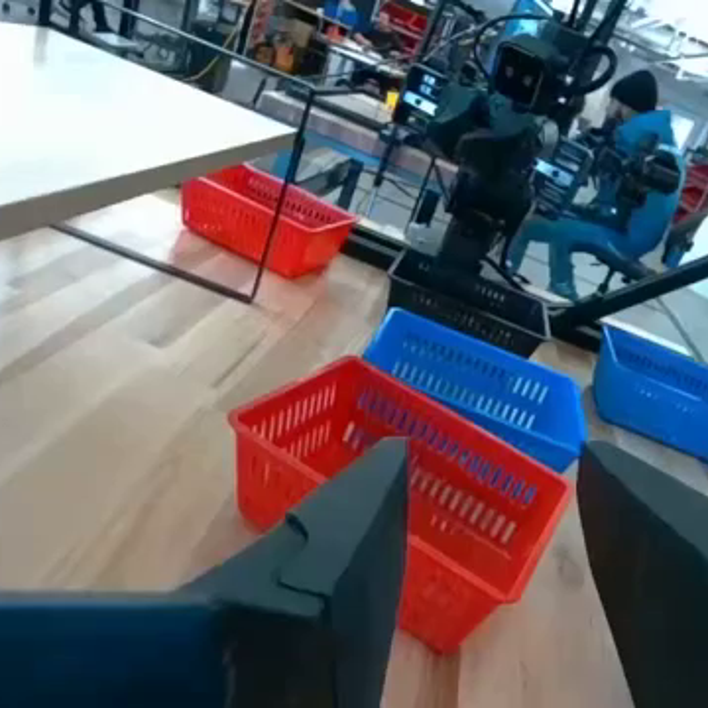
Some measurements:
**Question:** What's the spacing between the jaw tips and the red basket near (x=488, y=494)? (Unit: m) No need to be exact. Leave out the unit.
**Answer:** 0.26

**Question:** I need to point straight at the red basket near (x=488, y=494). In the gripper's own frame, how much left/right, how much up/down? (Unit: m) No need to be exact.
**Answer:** right: 0.01 and down: 0.14

